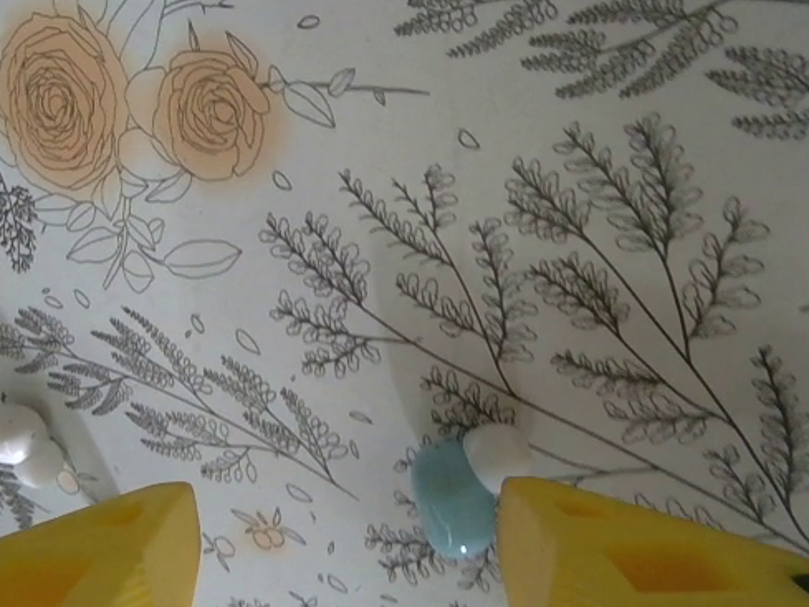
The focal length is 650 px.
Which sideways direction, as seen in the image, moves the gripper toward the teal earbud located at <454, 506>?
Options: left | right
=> right
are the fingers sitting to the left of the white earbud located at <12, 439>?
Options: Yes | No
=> No
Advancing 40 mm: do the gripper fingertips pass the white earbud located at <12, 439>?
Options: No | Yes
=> No
